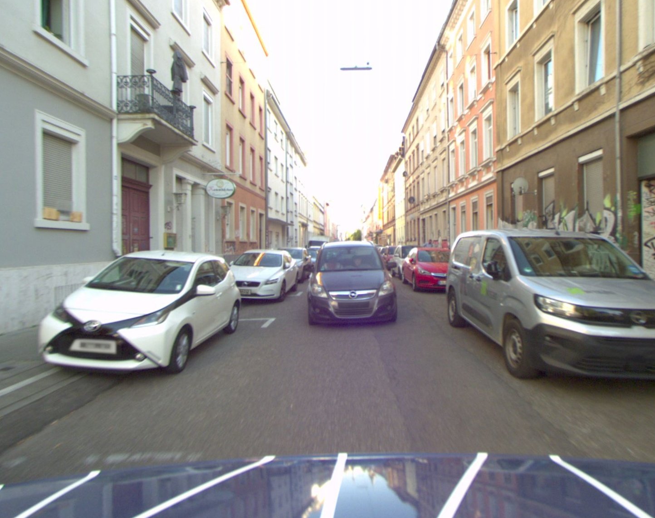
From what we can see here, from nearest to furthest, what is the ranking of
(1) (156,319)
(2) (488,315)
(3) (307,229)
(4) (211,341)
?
(1) (156,319) → (2) (488,315) → (4) (211,341) → (3) (307,229)

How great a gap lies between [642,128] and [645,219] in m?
1.97

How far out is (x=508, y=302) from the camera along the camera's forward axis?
16.1 ft

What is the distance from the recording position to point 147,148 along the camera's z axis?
1165 centimetres

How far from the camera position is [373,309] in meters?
7.74

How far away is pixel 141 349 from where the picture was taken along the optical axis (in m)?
4.80

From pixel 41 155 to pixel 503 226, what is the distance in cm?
1530

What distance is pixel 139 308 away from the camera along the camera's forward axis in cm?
525

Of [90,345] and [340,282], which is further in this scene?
[340,282]

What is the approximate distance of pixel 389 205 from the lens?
68.0 metres

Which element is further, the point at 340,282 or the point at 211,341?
the point at 340,282

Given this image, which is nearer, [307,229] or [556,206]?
[556,206]

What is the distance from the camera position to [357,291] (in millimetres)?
7859

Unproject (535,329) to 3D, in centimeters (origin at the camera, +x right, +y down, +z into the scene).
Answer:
(220, 74, 429)

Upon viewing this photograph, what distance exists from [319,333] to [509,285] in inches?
153

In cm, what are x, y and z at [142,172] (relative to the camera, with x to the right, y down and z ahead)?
(-544, -255, 1236)

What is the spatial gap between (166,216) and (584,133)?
479 inches

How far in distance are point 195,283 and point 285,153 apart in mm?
30711

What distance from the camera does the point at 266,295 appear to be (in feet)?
36.5

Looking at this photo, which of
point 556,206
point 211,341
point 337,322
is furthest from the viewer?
point 556,206

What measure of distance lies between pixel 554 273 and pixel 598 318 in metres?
2.48

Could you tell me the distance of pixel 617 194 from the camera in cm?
932

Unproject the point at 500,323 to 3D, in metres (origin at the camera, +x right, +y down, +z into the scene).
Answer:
(2.16, 0.80, 5.08)
